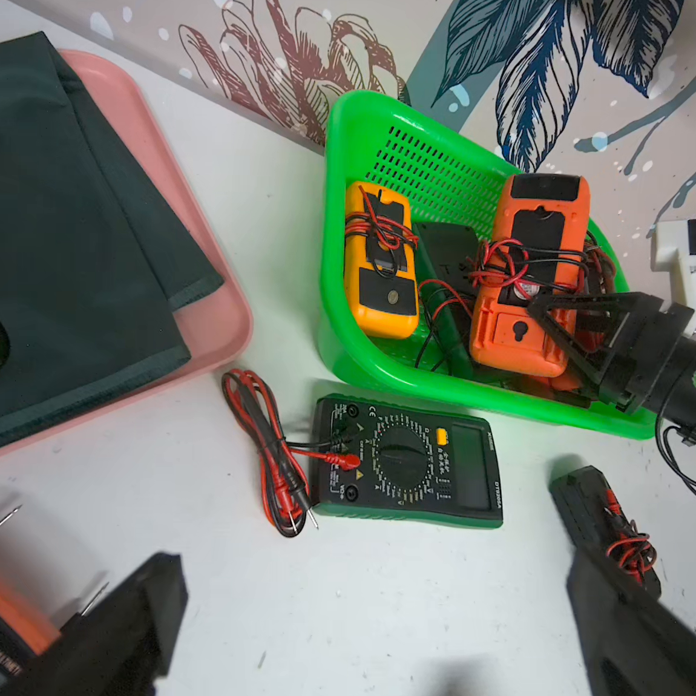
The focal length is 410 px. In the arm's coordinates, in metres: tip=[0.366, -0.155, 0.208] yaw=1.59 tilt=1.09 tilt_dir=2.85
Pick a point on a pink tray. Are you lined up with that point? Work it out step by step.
Pink tray: at (213, 320)
Going straight down, the gripper lands at: (207, 584)
Error right in the picture: about -0.029 m
Error up in the picture: about 0.159 m
Picture right, in the arm's axes = (cos(yaw), sin(yaw)) = (cos(1.59), sin(1.59)) = (-0.019, 1.000)
Picture up, in the arm's axes = (-sin(yaw), cos(yaw)) = (-1.000, -0.019)
Move = error right * picture right + error up * picture up = -0.029 * (-0.019, 1.000) + 0.159 * (-1.000, -0.019) = (-0.158, -0.032) m
Goal = tip + move = (0.366, -0.155) + (-0.158, -0.032) = (0.208, -0.187) m
Distance to move = sqrt((-0.158)^2 + (-0.032)^2) = 0.161 m
Lined up (within 0.02 m)? 0.161 >= 0.02, so no
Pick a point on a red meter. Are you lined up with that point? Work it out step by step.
Red meter: at (532, 257)
Going straight down, the gripper lands at: (207, 584)
Error right in the picture: about 0.185 m
Error up in the picture: about 0.217 m
Picture right, in the arm's axes = (cos(yaw), sin(yaw)) = (cos(1.59), sin(1.59)) = (-0.019, 1.000)
Picture up, in the arm's axes = (-sin(yaw), cos(yaw)) = (-1.000, -0.019)
Move = error right * picture right + error up * picture up = 0.185 * (-0.019, 1.000) + 0.217 * (-1.000, -0.019) = (-0.221, 0.181) m
Goal = tip + move = (0.366, -0.155) + (-0.221, 0.181) = (0.145, 0.026) m
Distance to move = sqrt((-0.221)^2 + 0.181^2) = 0.286 m
Lined up (within 0.02 m)? 0.286 >= 0.02, so no
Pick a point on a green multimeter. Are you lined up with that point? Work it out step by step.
Green multimeter: at (428, 474)
Going straight down, the gripper lands at: (207, 584)
Error right in the picture: about 0.143 m
Error up in the picture: about 0.070 m
Picture right, in the arm's axes = (cos(yaw), sin(yaw)) = (cos(1.59), sin(1.59)) = (-0.019, 1.000)
Picture up, in the arm's axes = (-sin(yaw), cos(yaw)) = (-1.000, -0.019)
Move = error right * picture right + error up * picture up = 0.143 * (-0.019, 1.000) + 0.070 * (-1.000, -0.019) = (-0.073, 0.142) m
Goal = tip + move = (0.366, -0.155) + (-0.073, 0.142) = (0.293, -0.013) m
Distance to move = sqrt((-0.073)^2 + 0.142^2) = 0.160 m
Lined up (within 0.02 m)? 0.160 >= 0.02, so no
